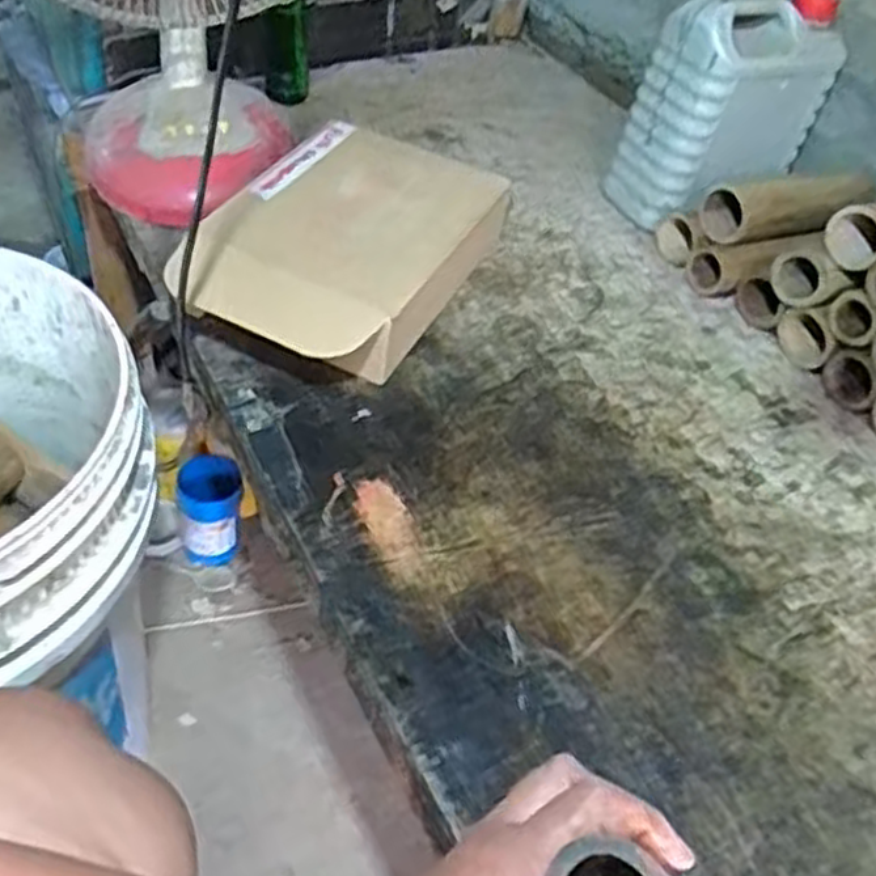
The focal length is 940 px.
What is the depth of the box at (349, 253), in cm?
86.3
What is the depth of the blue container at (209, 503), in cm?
128.0
